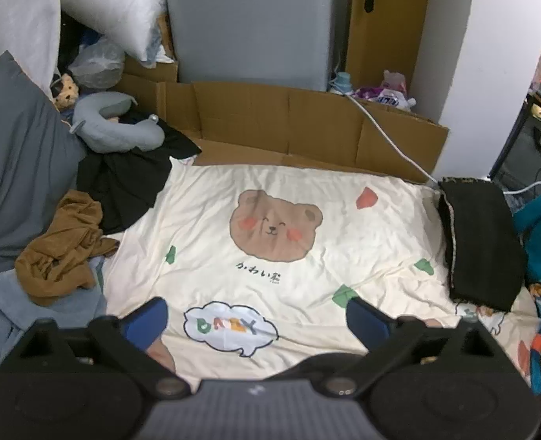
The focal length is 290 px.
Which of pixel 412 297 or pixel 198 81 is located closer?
pixel 412 297

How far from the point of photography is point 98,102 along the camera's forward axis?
1.928ft

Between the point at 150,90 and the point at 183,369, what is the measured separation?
0.663 metres

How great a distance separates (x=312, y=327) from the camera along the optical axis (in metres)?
0.513

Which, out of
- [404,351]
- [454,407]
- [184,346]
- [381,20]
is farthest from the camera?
[381,20]

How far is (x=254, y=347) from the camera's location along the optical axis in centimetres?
48.6

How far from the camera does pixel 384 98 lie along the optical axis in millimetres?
624

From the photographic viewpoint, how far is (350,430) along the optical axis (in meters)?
0.043

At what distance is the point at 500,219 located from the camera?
0.550 metres

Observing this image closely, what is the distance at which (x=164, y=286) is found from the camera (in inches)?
21.45

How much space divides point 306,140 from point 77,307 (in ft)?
2.160

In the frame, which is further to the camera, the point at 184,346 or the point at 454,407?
the point at 184,346

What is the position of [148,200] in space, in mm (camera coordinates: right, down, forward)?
(-273, -46, 611)

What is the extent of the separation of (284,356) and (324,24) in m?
0.681

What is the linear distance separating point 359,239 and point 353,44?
1.748 feet

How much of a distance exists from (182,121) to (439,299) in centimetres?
78.8

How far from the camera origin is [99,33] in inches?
21.96

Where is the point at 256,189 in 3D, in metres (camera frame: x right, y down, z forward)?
(-0.032, -0.072, 0.682)

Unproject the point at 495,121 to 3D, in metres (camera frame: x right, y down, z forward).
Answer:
(0.508, -0.226, 0.479)

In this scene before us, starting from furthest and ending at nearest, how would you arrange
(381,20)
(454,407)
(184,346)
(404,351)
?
(381,20) > (184,346) > (404,351) > (454,407)

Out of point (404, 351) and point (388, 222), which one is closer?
point (404, 351)

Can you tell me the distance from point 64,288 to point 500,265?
899 mm

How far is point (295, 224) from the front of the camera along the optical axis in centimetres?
63.2
